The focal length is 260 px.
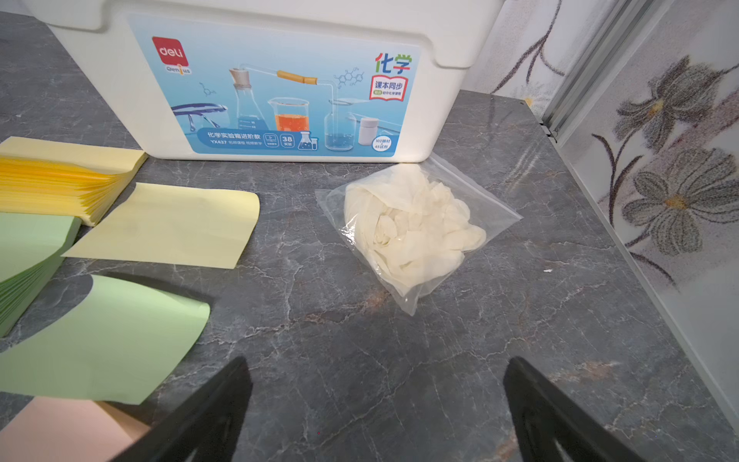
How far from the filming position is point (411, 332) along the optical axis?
18.8cm

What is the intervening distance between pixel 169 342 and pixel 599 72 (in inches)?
22.47

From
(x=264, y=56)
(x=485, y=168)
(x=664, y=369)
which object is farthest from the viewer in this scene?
(x=485, y=168)

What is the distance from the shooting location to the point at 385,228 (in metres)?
0.20

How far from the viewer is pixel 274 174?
0.26 metres

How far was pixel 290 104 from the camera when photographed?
208 mm

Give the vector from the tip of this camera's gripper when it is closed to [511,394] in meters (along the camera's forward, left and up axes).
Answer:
(0.001, -0.050, -0.008)

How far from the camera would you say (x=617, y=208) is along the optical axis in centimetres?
35.1

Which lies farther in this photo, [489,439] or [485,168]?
[485,168]

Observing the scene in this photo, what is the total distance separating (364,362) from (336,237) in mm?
95

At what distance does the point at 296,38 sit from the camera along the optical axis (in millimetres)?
173

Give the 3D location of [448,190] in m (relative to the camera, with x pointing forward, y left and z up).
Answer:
(0.256, -0.072, 0.031)

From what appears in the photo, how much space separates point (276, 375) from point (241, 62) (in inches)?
7.63

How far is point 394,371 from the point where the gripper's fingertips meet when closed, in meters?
0.09

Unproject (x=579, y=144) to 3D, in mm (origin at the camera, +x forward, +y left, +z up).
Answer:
(416, -324, 118)

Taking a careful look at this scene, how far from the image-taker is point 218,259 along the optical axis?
0.639 ft

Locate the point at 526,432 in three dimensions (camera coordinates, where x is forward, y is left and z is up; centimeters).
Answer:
(8.6, -5.0, -6.4)

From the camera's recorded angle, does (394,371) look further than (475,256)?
No

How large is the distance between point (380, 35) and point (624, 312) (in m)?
0.29

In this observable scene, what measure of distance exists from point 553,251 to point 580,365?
9.7cm

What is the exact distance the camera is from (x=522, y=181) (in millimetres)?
309

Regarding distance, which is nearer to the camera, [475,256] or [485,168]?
[475,256]

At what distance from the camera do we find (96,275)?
17.3cm

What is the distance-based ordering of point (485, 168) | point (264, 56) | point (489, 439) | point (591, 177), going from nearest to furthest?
1. point (489, 439)
2. point (264, 56)
3. point (485, 168)
4. point (591, 177)

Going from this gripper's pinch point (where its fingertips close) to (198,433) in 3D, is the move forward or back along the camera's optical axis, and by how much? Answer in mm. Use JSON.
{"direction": "back", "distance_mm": 23}

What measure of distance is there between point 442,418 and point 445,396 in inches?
0.45

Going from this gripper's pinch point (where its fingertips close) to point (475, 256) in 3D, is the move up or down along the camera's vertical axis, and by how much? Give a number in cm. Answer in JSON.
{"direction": "up", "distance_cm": 2.3}
